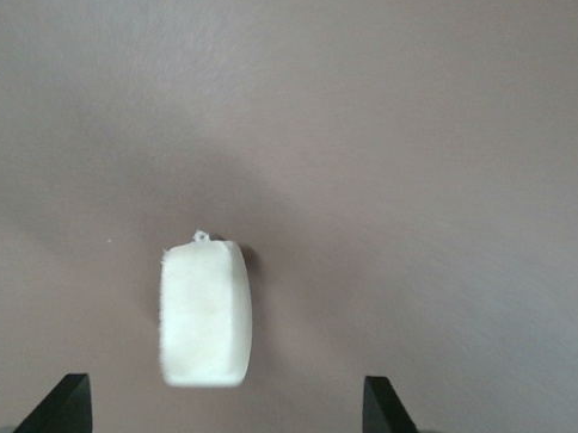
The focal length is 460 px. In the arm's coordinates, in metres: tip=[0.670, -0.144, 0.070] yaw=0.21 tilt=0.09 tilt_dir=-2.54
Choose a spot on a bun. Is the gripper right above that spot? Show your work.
Bun: at (207, 313)
Spot straight below the gripper: (241, 353)
Offset right in the picture ~ -0.014 m
Offset up in the picture ~ 0.019 m
Picture right, in the arm's axes = (cos(yaw), sin(yaw)) = (cos(0.21), sin(0.21)) = (0.978, 0.208)
Picture up, in the arm's axes = (-sin(yaw), cos(yaw)) = (-0.208, 0.978)
Move = offset right * picture right + offset up * picture up = -0.014 * (0.978, 0.208) + 0.019 * (-0.208, 0.978) = (-0.018, 0.016) m
New position = tip + move = (0.670, -0.144) + (-0.018, 0.016) = (0.652, -0.128) m
Length of the move = sqrt((-0.018)**2 + 0.016**2) = 0.024 m
Lined up (within 0.02 m)? 0.024 >= 0.02, so no
